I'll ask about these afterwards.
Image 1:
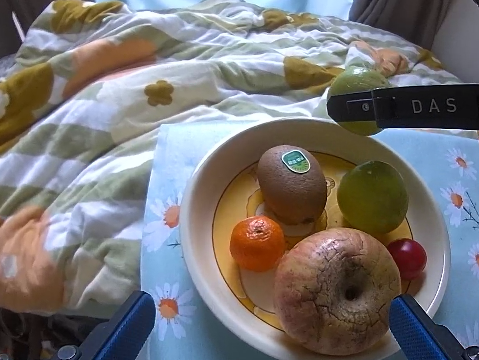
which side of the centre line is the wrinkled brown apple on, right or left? Right.
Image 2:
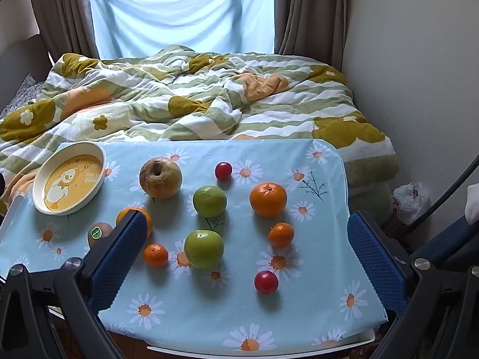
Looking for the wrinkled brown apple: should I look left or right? Left.
